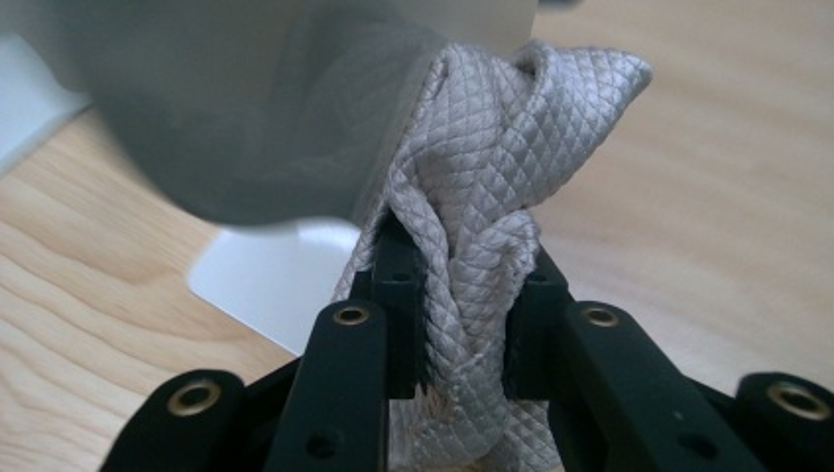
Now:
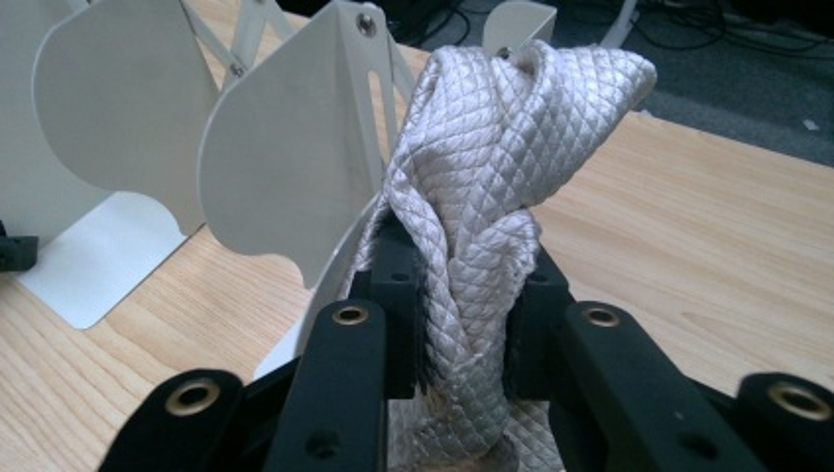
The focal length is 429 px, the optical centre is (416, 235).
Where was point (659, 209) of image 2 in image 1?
[716, 46]
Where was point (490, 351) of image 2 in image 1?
moved
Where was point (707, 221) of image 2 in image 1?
[780, 58]
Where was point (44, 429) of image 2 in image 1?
out of view
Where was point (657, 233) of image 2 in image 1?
[714, 74]
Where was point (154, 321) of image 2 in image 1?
[43, 200]
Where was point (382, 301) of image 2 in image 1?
on the gripper
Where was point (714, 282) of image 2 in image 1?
[794, 130]
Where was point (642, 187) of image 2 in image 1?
[692, 21]
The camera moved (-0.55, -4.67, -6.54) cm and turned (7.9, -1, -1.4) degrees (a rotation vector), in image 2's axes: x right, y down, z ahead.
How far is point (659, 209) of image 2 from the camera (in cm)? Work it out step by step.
In image 1: (716, 46)
Lens distortion: small
Corrected for the turn = (716, 46) rotated by (-7.9, 1, 1.4) degrees = (716, 118)
Parallax in y = 118 - 209 = -91 px
Pixels from centre = 118 - 235 = -117 px
Depth = (focal length · move down - pixels from centre · move ahead) / parallax = (429 · (-4.67) - (-117) · (-6.54)) / (-91) = (-2003.43 - 765.18) / (-91) = -2768.61 / (-91) = 30.4 cm
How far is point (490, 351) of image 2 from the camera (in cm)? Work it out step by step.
In image 1: it moved, so can't triangulate
Depth by eye ≈ 8.2 cm
